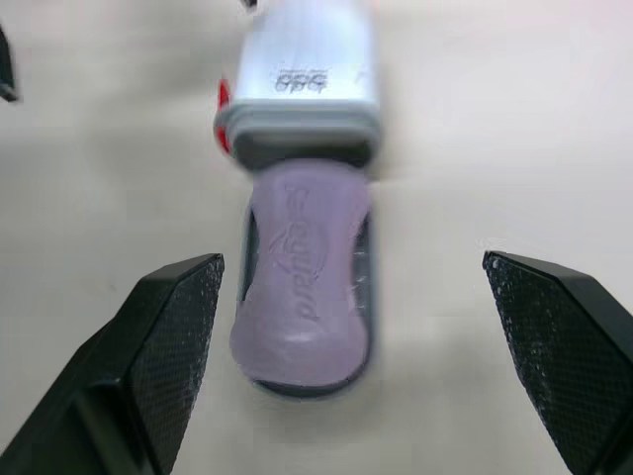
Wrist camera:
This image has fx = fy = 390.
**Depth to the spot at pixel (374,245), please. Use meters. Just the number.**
0.167

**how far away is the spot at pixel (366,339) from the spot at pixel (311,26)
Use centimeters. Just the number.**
13.7

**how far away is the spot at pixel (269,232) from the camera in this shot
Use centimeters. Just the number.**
14.1

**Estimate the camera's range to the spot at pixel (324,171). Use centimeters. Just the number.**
15.4

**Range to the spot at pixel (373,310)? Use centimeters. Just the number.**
14.9

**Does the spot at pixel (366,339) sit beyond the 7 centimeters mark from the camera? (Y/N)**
Y

